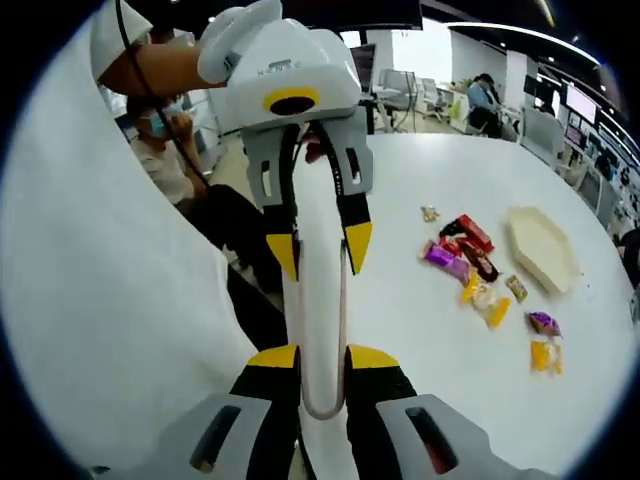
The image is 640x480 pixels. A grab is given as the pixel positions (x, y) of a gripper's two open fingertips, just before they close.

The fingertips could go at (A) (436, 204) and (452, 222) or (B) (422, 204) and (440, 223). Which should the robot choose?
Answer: B

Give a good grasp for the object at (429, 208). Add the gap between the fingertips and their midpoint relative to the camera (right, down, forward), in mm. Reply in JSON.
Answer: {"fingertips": [[422, 205], [435, 223]], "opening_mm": 53, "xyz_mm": [185, -59, 337]}

